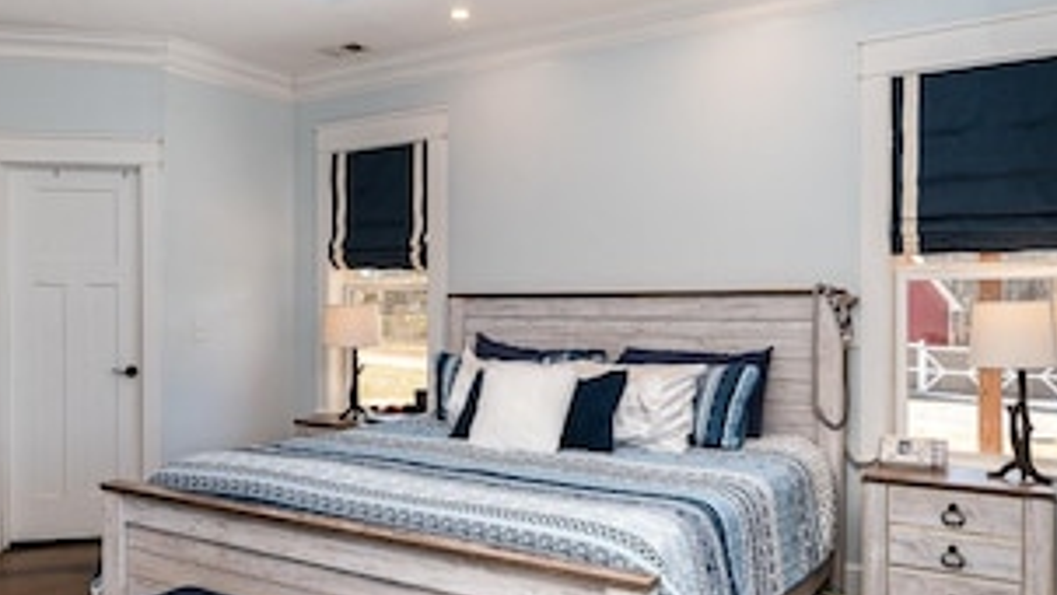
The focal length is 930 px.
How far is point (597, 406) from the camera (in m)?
3.54
